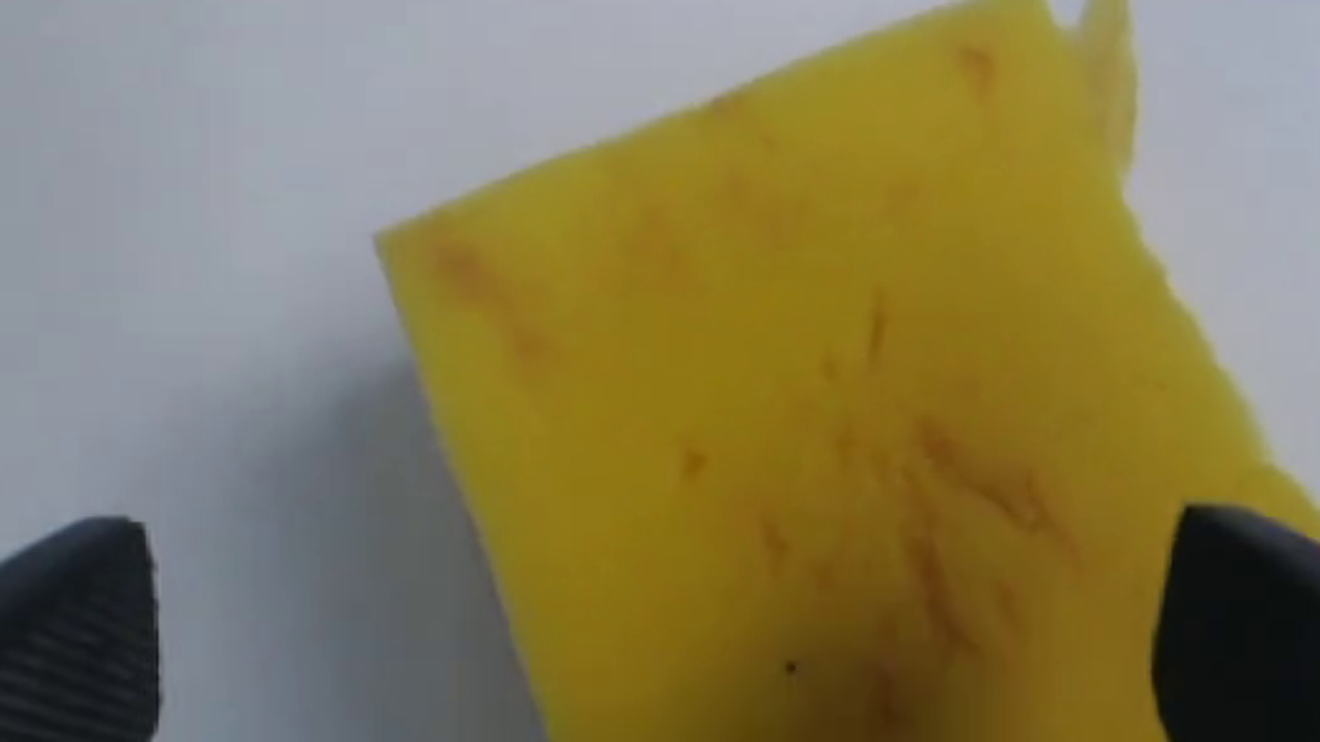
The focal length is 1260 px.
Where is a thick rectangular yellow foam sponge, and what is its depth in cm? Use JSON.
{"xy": [858, 530], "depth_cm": 15.3}
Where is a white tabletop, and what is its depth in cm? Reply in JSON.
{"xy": [221, 67], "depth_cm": 24.5}
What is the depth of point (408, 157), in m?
0.237
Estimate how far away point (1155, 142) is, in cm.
22.3
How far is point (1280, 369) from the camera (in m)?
0.213
